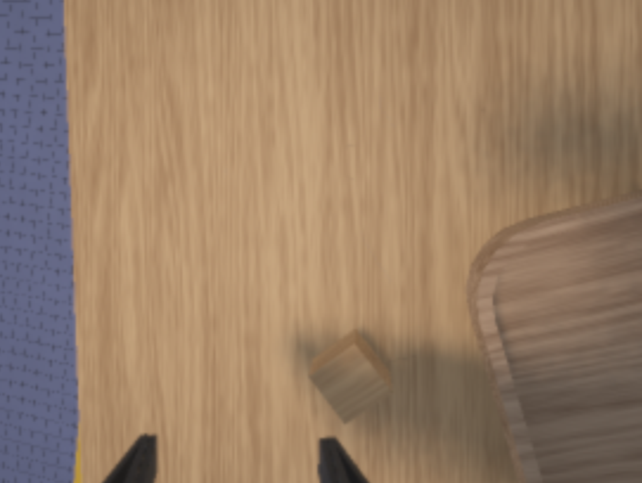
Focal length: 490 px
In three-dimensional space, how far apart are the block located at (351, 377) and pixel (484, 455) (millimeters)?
~82 millimeters
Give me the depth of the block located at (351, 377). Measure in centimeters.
Its depth is about 23.4 centimeters.
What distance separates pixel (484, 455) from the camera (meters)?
About 0.261 meters from the camera.
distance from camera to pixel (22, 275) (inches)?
It's about 39.4 inches away.
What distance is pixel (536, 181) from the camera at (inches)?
It's 9.7 inches away.
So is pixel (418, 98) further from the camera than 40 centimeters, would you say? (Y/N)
N.
